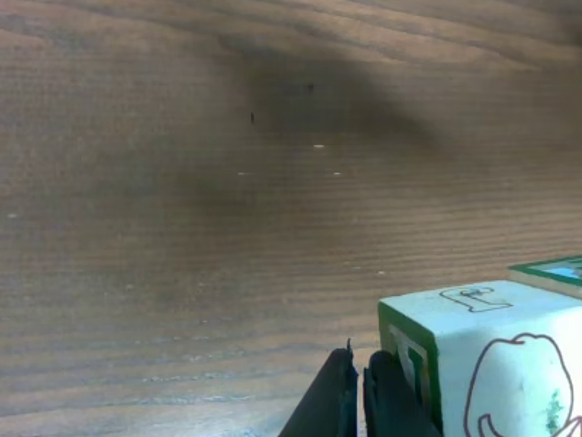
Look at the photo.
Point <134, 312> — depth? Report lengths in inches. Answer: 8.8 in
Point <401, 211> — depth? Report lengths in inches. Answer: 10.0 in
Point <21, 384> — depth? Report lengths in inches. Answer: 8.4 in
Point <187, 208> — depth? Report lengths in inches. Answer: 9.3 in
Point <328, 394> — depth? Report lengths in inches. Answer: 2.9 in
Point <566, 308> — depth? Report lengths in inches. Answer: 2.9 in
